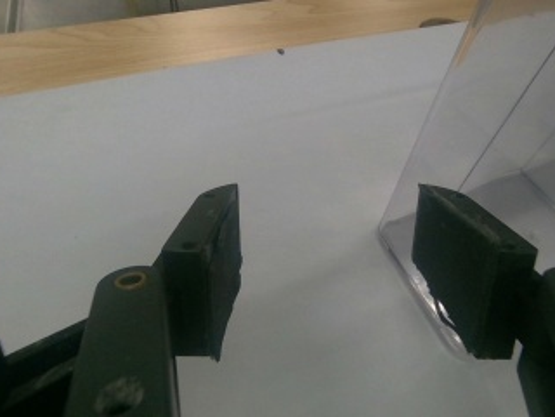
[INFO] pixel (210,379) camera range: 12.0 cm
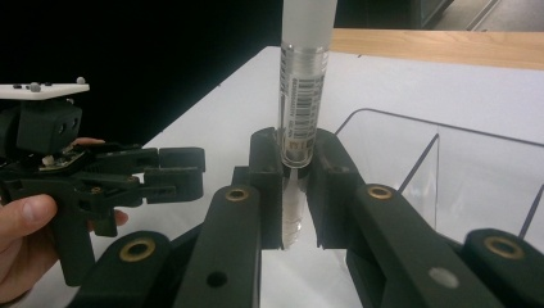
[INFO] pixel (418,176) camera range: 22.8 cm
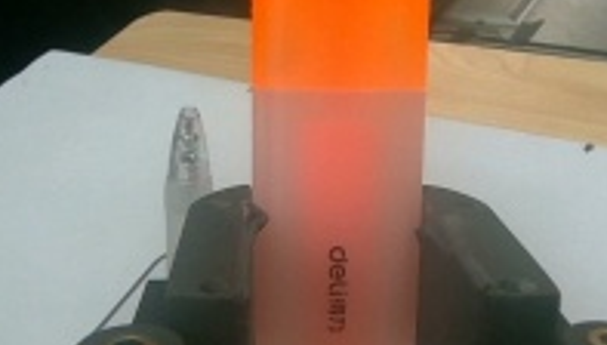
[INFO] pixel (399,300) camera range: 8.6 cm
